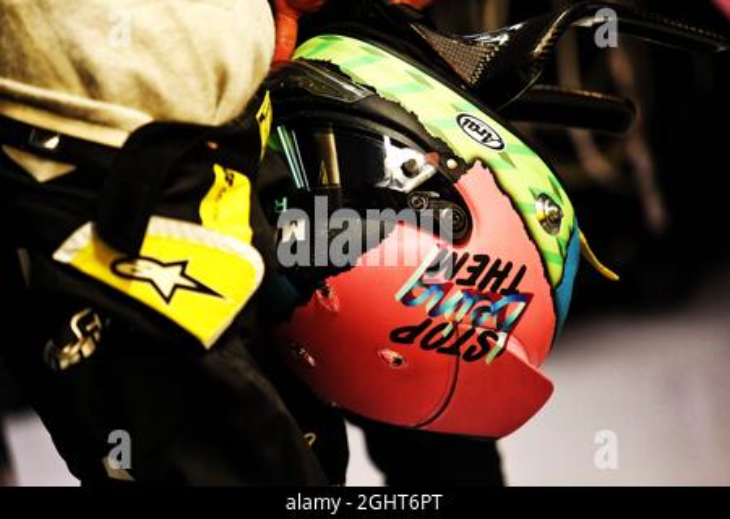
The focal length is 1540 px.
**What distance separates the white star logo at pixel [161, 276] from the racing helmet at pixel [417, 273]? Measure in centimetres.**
19.2 centimeters.

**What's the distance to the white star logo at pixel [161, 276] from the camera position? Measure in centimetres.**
100.3 centimeters.

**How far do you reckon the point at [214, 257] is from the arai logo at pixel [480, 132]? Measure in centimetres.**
23.9 centimeters.

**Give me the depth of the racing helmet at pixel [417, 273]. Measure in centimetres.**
109.4 centimeters.

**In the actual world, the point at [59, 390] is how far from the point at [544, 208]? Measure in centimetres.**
37.6 centimeters.

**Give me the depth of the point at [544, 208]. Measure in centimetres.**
114.5 centimeters.

